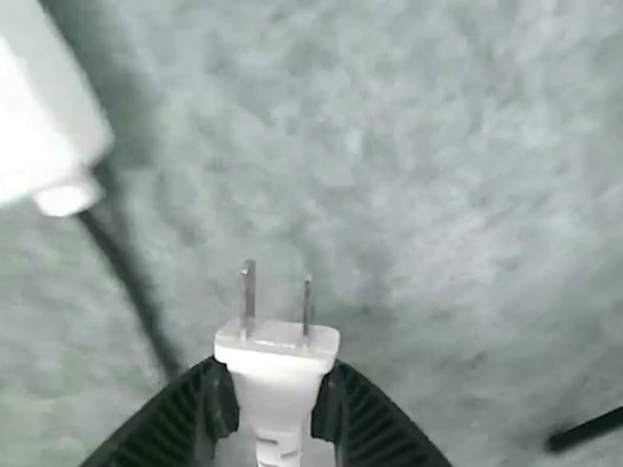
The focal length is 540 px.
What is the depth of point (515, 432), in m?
0.137
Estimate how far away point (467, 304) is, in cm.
12.1
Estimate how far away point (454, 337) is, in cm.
12.6
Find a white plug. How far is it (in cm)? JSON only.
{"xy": [277, 359], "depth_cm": 11.6}
